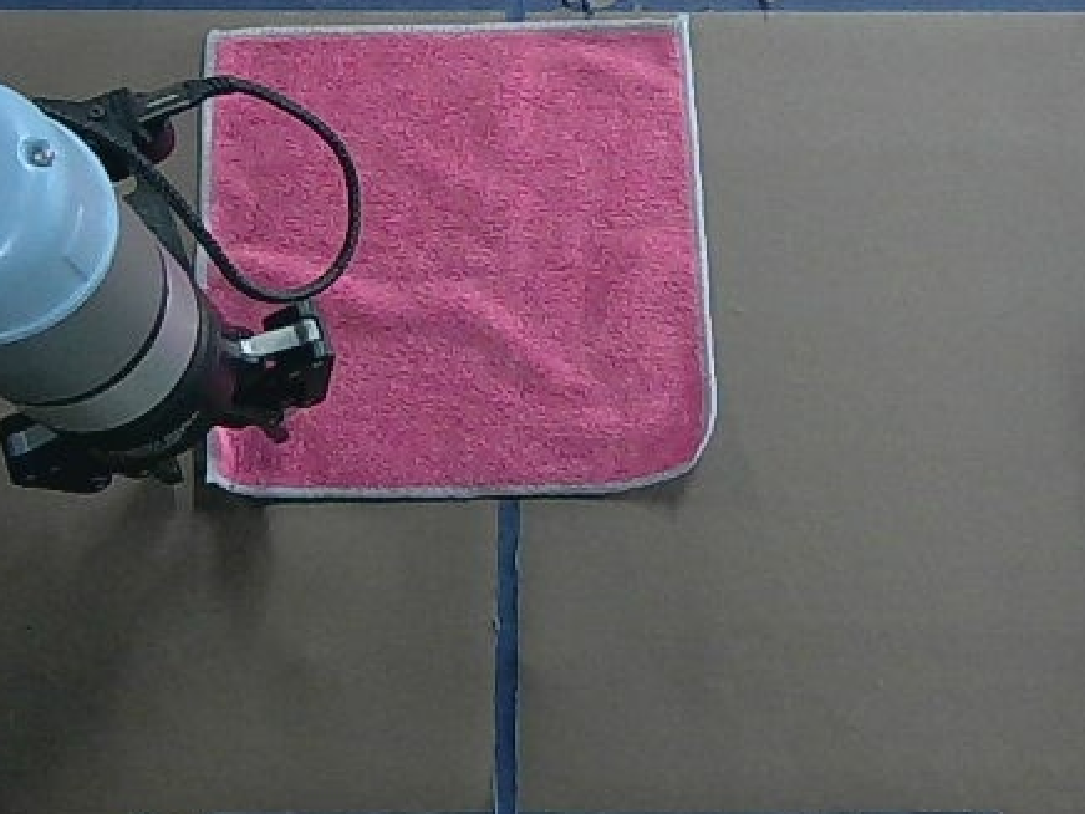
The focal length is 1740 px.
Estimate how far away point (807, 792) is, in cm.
76.3
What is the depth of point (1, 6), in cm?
89.6
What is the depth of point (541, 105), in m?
0.874
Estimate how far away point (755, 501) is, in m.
0.806
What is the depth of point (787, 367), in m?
0.829
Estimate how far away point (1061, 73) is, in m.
0.888
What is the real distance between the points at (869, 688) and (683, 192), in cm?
24.9
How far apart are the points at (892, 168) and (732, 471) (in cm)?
17.4
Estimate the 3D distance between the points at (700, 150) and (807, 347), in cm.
11.3
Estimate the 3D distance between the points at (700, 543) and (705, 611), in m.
0.030
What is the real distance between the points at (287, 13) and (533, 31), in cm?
12.8
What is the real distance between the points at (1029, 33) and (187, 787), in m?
0.546
